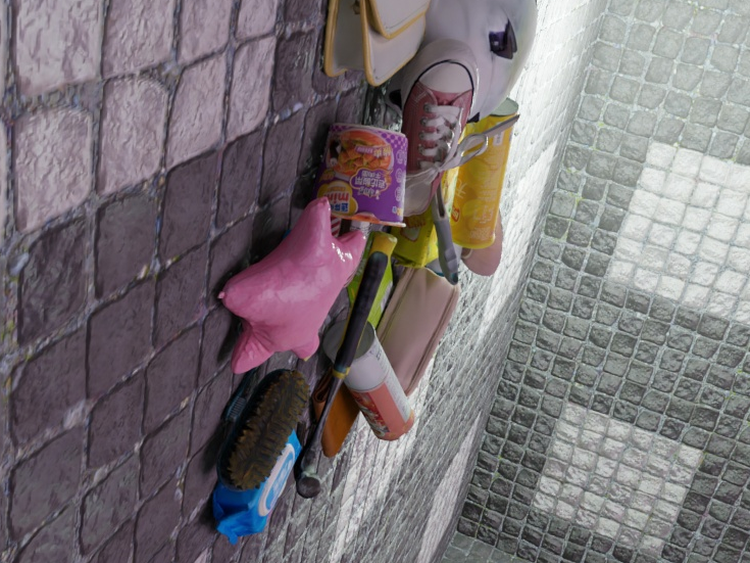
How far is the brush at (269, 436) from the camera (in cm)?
100.6
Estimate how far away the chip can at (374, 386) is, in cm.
128.9
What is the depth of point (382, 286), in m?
1.29
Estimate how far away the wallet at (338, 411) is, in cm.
133.0
